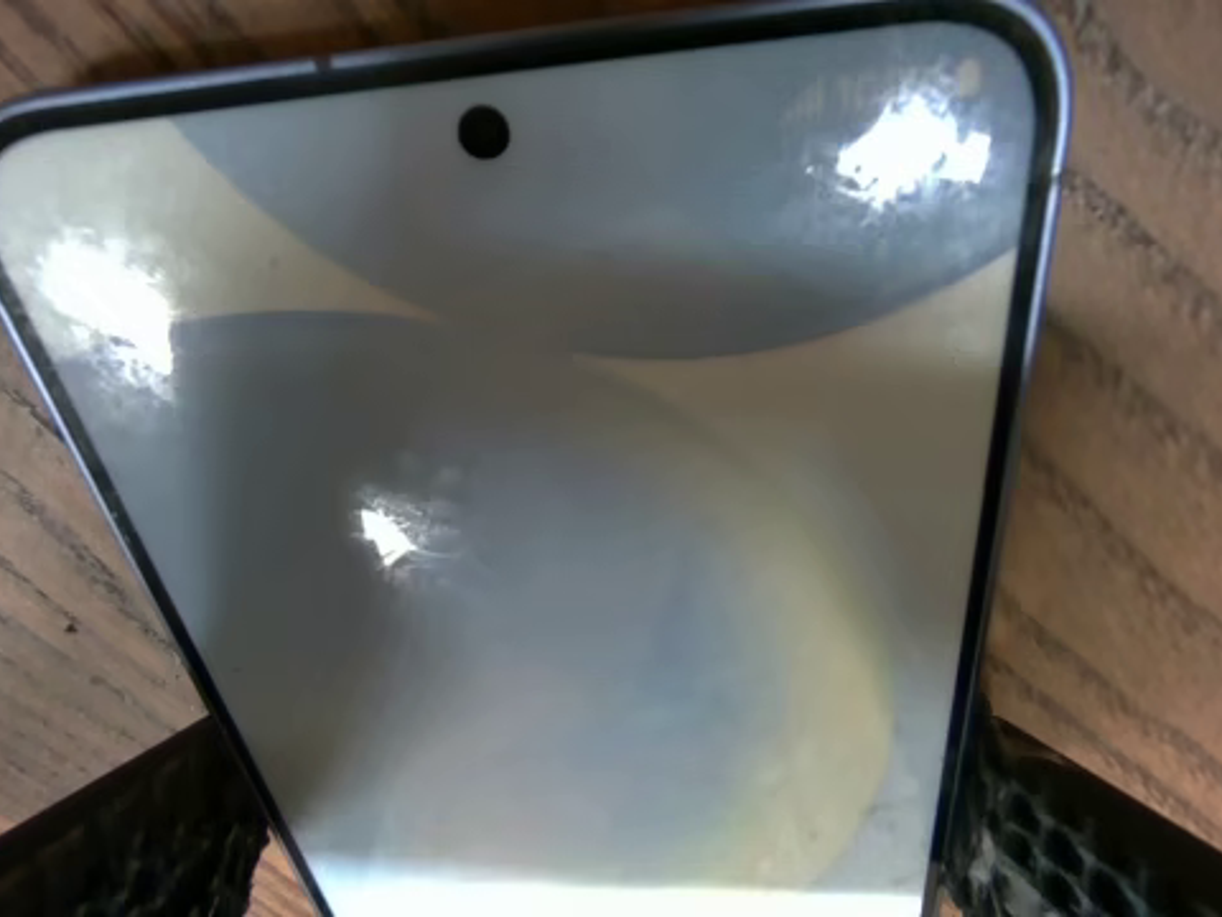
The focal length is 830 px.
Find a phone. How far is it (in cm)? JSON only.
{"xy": [520, 322], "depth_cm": 6.4}
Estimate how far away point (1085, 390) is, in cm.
7.5
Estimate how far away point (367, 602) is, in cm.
7.8
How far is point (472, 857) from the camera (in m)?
0.09
